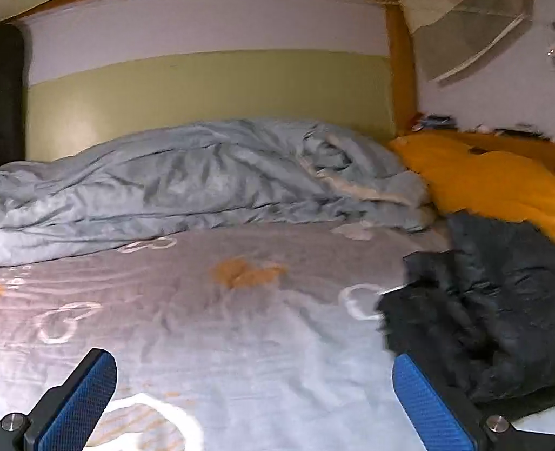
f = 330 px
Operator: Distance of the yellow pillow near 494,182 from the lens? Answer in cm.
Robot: 65.6cm
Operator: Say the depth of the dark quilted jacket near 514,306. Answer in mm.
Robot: 229mm
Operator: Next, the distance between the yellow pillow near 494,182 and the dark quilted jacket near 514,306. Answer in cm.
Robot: 54.9cm
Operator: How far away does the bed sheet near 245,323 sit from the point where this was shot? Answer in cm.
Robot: 44.1cm
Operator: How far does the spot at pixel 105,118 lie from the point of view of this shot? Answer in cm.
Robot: 102.7cm
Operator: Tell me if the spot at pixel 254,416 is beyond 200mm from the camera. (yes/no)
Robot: yes
